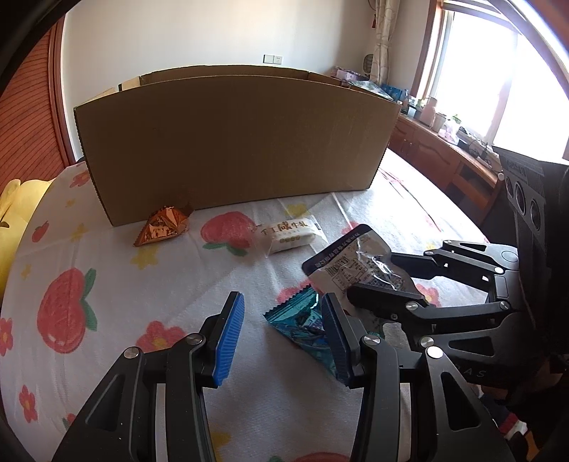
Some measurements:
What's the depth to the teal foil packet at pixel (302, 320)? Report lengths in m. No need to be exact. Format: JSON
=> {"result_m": 0.12}
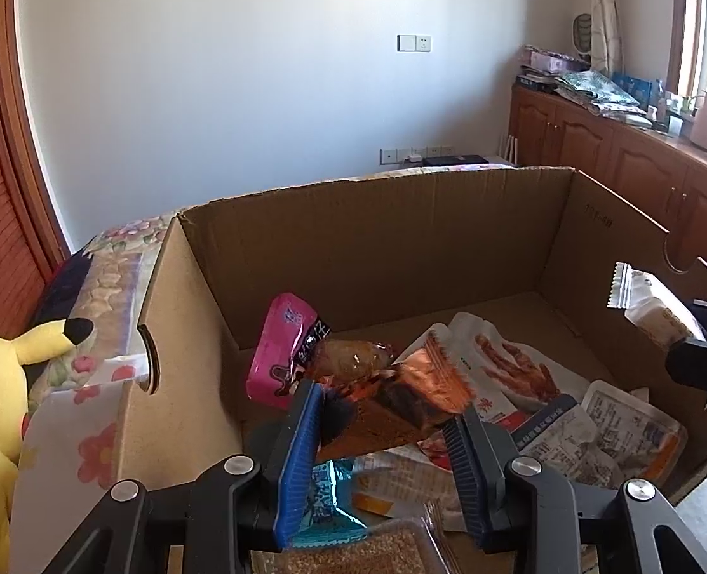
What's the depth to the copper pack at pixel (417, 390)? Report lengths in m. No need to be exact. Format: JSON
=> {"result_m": 0.10}
